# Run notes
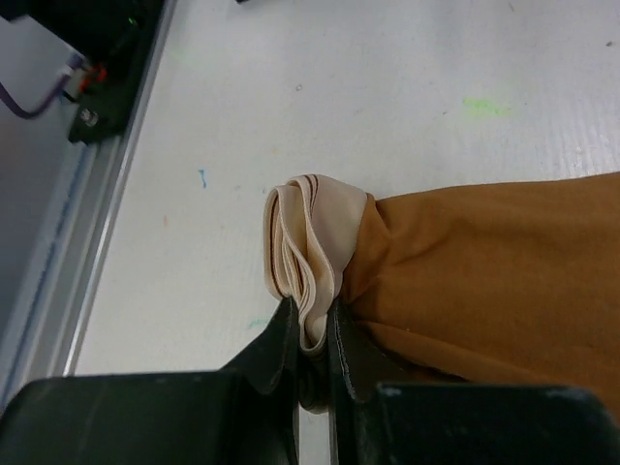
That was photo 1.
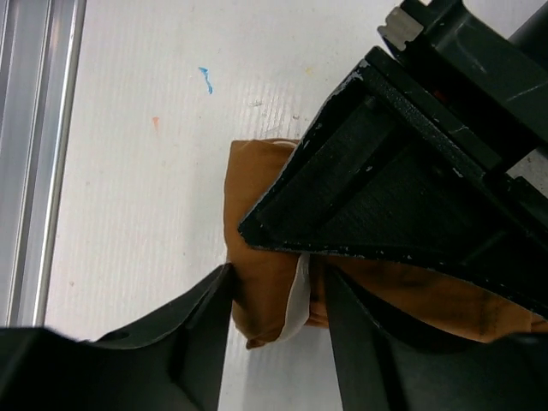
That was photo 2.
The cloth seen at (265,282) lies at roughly 13.8 centimetres from the camera.
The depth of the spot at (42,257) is 19.4 centimetres.
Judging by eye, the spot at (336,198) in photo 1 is 14.8 centimetres from the camera.
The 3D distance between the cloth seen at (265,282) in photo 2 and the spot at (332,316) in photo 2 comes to 3.0 centimetres.
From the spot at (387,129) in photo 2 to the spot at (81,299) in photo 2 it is 18.6 centimetres.
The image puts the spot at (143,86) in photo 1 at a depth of 30.8 centimetres.
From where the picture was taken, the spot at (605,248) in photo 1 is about 11.7 centimetres away.
